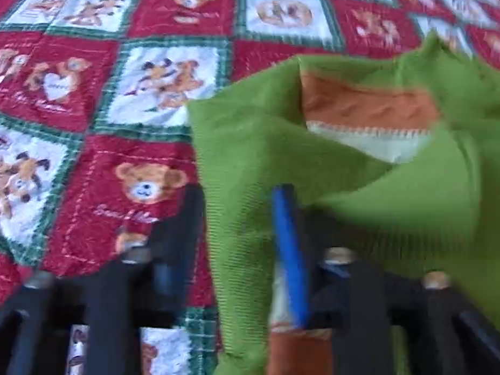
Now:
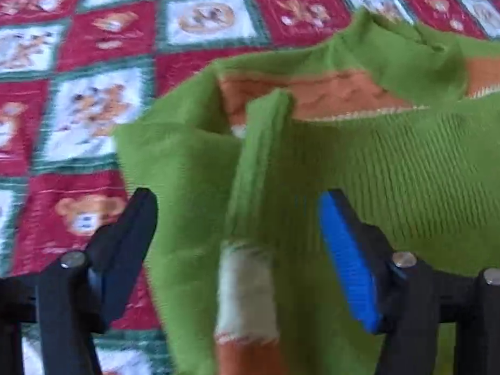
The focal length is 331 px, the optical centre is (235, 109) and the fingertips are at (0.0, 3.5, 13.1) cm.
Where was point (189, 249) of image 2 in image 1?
[255, 232]
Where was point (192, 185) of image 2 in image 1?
[266, 170]
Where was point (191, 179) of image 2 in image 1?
[265, 165]
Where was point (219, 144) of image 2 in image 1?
[296, 135]
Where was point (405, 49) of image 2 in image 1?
[465, 80]
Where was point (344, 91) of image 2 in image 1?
[409, 108]
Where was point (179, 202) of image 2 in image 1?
[250, 185]
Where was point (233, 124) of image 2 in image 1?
[308, 119]
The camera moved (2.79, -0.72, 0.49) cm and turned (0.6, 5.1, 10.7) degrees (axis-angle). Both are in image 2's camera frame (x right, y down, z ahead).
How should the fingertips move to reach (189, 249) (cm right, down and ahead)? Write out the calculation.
In image 1: (255, 232)
Lens distortion: too large to triangulate
Estimated depth ≈ 13.6 cm
Right of the camera ≈ -2.0 cm
Down from the camera ≈ 6.2 cm
From the fingertips = (right, down, depth) − fingertips = (-2.0, 6.2, 13.6) − (0.0, 3.5, 13.1) = (-2.0, 2.7, 0.5) cm
Would the fingertips close on that exact spot? no
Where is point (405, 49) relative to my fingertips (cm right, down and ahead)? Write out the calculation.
In image 1: (465, 80)
Lens distortion: too large to triangulate
Estimated depth ≈ 23.0 cm
Right of the camera ≈ 13.2 cm
Down from the camera ≈ -4.7 cm
From the fingertips = (right, down, depth) − fingertips = (13.2, -4.7, 23.0) − (0.0, 3.5, 13.1) = (13.2, -8.2, 9.9) cm
Would the fingertips close on that exact spot? no
